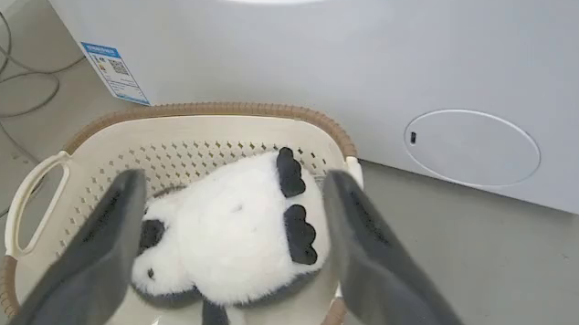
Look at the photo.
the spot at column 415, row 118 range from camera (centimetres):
42.9
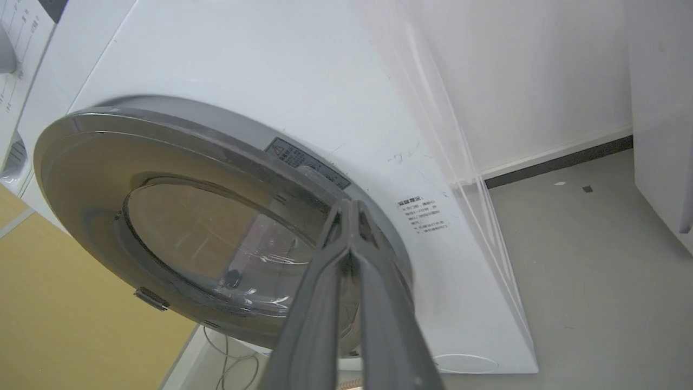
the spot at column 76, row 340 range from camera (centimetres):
78.2
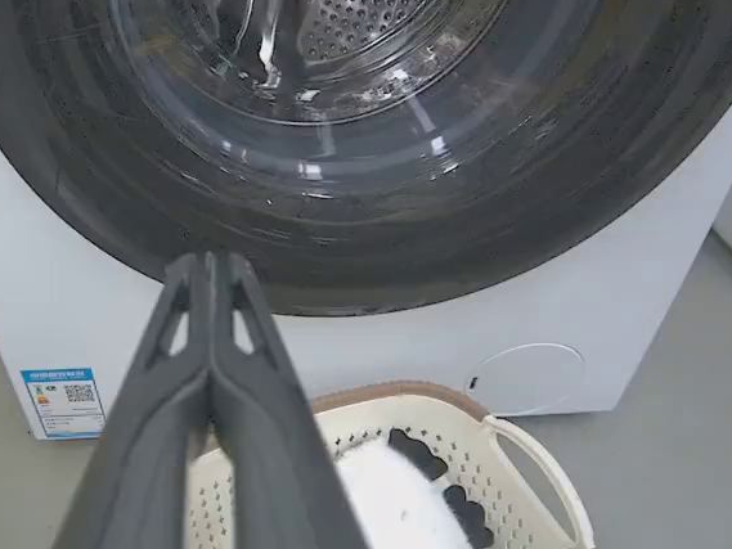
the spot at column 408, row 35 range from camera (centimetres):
45.6
